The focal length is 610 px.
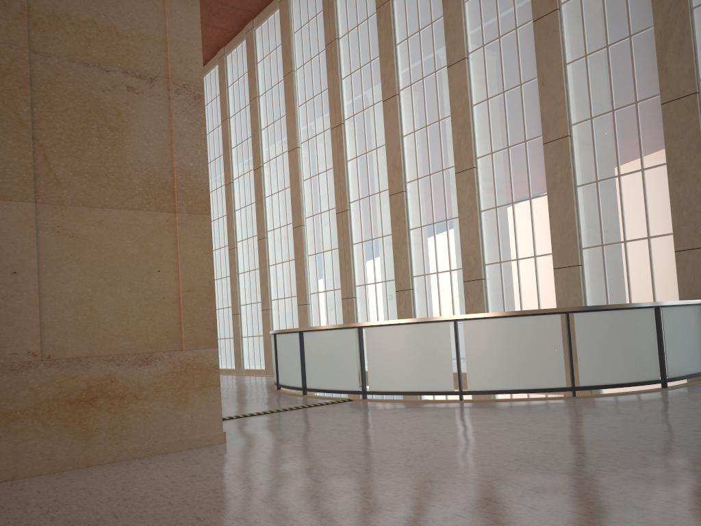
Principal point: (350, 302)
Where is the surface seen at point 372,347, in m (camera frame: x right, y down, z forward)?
(0.50, 1.01, 13.63)

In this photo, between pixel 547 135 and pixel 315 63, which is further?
pixel 315 63

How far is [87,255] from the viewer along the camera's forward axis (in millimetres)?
8315

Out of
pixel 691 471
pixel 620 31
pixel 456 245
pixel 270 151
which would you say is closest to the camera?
pixel 691 471

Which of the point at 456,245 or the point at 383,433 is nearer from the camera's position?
the point at 383,433

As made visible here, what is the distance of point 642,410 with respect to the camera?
971cm

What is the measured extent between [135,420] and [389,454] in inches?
143

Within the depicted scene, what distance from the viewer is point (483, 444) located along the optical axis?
7.83 m

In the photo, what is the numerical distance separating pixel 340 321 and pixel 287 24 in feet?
45.4

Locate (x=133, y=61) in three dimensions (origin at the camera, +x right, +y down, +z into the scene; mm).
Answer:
(-3191, -3544, 8922)

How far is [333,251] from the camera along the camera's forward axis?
2523 cm

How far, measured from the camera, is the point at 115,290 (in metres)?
8.50

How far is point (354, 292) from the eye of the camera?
24012 mm

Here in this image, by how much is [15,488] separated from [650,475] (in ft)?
22.6

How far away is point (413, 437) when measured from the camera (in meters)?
8.61

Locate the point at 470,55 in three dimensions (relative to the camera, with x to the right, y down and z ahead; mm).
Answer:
(3788, -7781, 19100)

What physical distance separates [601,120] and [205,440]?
12.8 metres

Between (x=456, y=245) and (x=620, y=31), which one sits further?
(x=456, y=245)

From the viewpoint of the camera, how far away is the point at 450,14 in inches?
770

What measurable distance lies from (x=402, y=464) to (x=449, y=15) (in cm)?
1703

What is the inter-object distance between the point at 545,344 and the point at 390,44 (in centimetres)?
1438

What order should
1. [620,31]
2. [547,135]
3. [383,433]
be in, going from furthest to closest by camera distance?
[547,135]
[620,31]
[383,433]

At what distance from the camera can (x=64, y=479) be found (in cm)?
739
